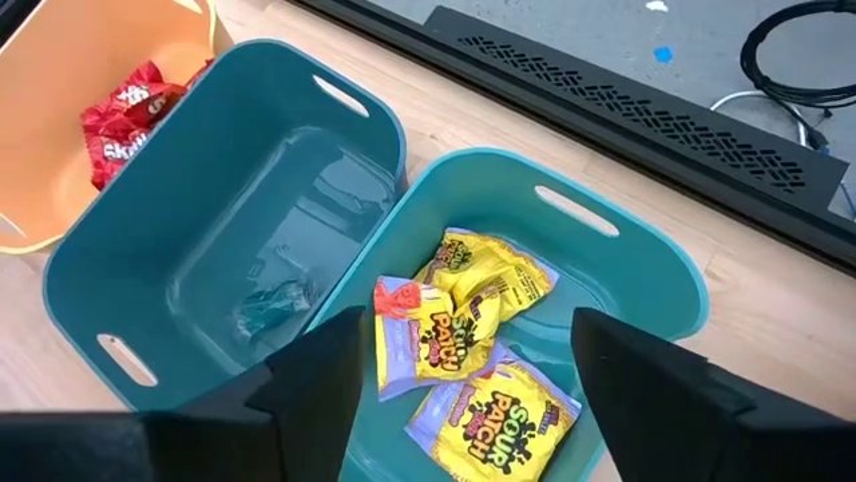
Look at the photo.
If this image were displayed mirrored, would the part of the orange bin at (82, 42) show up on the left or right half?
right
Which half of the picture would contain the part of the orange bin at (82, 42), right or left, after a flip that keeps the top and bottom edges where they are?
right
